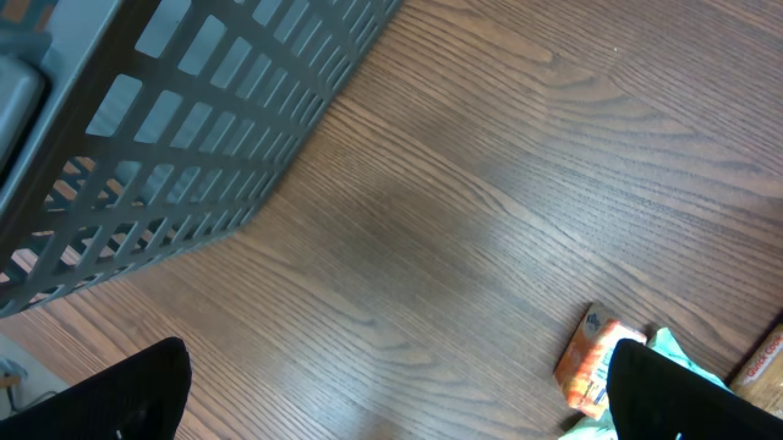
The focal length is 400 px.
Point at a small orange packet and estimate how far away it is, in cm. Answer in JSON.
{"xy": [582, 367], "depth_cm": 29.7}
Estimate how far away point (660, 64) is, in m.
0.324
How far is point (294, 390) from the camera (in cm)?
39.2
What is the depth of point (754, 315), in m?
0.319
